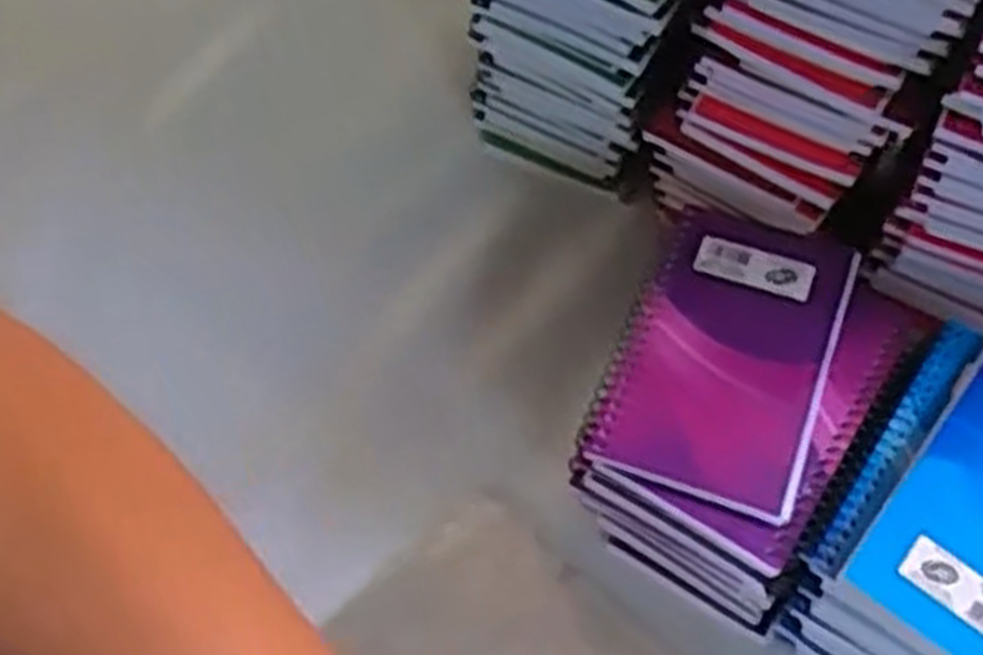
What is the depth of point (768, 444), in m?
0.474
